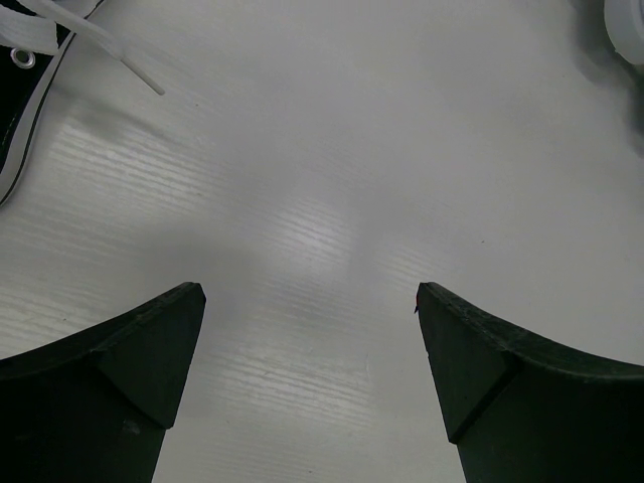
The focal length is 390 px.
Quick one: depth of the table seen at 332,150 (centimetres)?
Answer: It's 25.7 cm away.
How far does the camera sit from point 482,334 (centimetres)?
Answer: 9.2 cm from the camera.
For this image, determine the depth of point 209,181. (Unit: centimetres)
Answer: Somewhere near 23.0 cm.
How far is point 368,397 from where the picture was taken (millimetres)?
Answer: I'd estimate 280 mm.
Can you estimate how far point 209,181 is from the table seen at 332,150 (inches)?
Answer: Just about 3.2 in.
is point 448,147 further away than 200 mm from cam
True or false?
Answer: true
